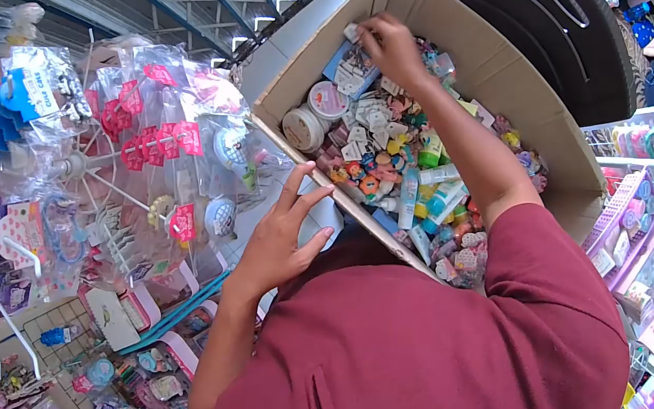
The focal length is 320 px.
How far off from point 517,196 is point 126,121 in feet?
1.737

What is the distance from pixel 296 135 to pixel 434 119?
0.268m

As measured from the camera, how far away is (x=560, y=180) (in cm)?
54.9

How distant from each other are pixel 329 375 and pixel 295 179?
25.2 centimetres

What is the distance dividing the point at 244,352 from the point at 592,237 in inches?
25.28

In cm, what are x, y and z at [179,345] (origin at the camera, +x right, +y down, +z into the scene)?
(-42.4, 42.2, 81.1)

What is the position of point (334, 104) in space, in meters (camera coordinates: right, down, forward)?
(0.015, -0.190, 0.596)

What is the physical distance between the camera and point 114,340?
29.91 inches

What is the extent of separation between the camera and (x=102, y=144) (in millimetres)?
409

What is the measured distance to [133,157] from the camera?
1.236 ft

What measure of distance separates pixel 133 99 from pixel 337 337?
0.387 meters

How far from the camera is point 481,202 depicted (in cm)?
40.7

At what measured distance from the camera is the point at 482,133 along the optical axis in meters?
0.385

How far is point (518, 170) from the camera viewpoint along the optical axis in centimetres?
36.5

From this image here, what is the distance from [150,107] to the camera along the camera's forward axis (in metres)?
0.367

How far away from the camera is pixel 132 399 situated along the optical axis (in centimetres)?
75.1

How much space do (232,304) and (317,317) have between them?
128 millimetres

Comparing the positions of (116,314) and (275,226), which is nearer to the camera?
(275,226)

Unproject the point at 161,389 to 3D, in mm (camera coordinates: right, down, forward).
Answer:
(-503, 595, 795)
